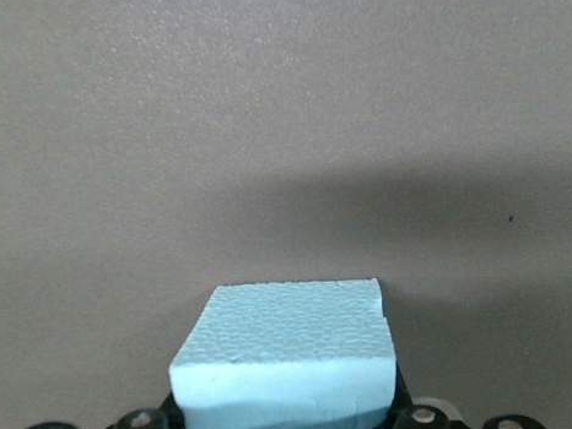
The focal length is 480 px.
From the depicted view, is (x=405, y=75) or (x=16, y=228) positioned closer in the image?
(x=405, y=75)

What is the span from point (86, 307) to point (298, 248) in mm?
80

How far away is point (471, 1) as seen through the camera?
0.479 ft

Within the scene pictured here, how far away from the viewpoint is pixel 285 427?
122 mm

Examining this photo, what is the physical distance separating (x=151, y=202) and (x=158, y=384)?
0.068 meters

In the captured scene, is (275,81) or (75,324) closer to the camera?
(275,81)

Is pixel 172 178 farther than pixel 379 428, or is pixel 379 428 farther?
pixel 172 178

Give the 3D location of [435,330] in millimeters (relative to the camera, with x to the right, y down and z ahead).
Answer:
(53, 41, 166)

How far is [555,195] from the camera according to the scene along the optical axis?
0.153 m

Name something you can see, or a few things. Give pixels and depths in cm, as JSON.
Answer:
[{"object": "blue block", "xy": [286, 365], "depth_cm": 11.8}]

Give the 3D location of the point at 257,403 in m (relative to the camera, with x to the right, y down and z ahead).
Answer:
(-0.007, 0.048, 0.121)

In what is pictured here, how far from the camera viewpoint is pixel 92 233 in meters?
0.173

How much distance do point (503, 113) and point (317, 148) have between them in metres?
0.063

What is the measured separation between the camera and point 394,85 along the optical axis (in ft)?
0.502

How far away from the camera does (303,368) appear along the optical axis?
118 mm

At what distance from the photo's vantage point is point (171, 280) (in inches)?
6.79

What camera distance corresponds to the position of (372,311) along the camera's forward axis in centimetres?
14.1
